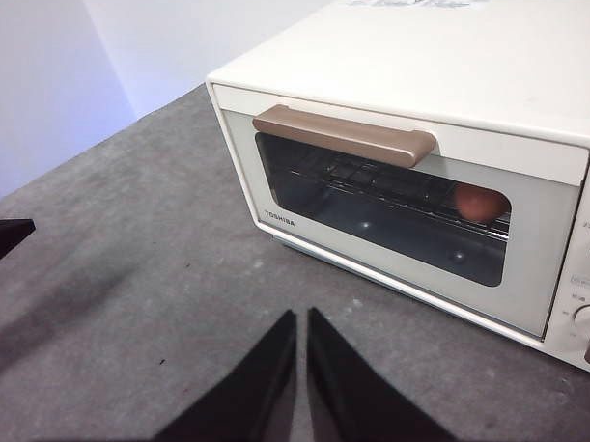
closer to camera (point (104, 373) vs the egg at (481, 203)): egg at (481, 203)
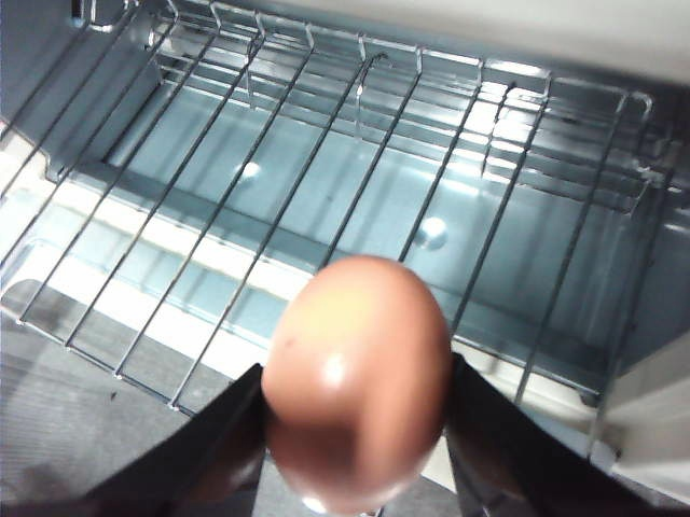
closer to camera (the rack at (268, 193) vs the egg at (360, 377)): egg
